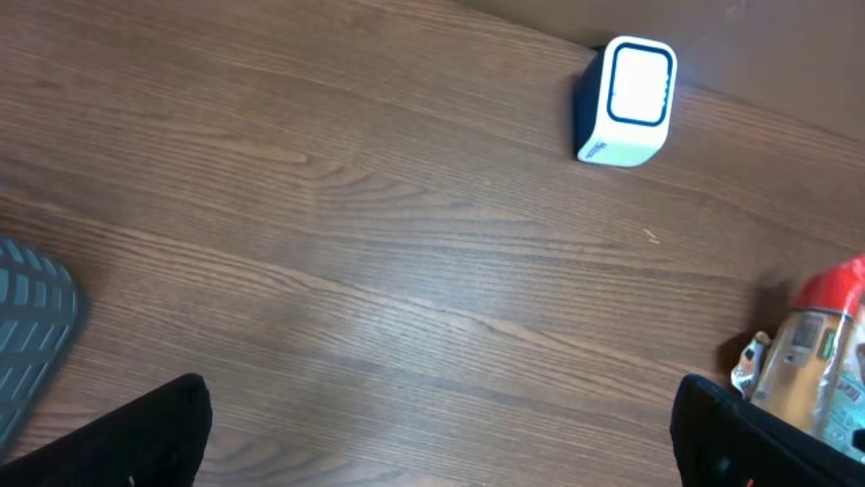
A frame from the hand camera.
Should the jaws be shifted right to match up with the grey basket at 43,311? No.
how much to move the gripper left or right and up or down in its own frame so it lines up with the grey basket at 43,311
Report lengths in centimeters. 29.8 centimeters left / 12.0 centimeters down.
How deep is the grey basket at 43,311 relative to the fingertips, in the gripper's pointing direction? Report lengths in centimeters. Approx. 20.3 centimeters.
